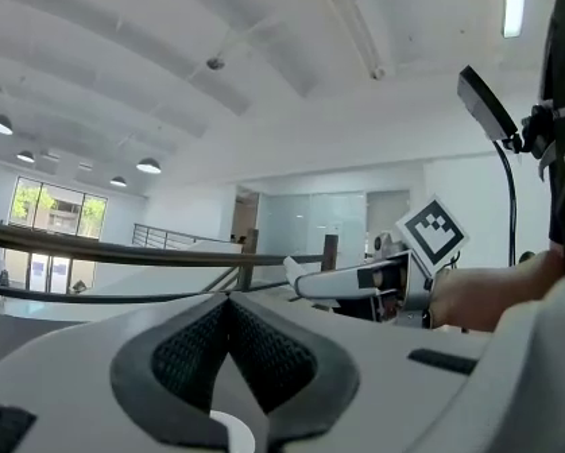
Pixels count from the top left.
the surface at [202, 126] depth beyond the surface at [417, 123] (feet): 6.7
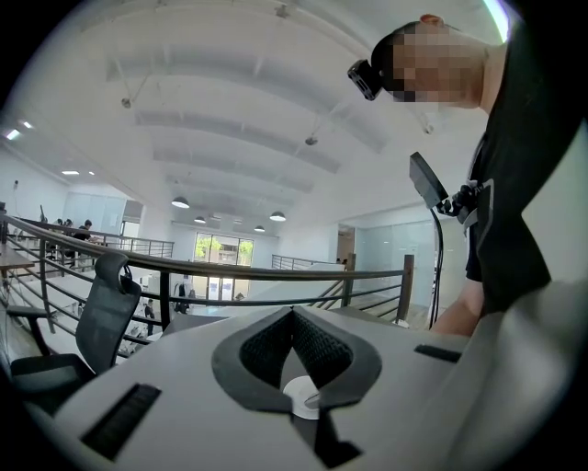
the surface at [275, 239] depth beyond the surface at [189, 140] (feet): 14.6
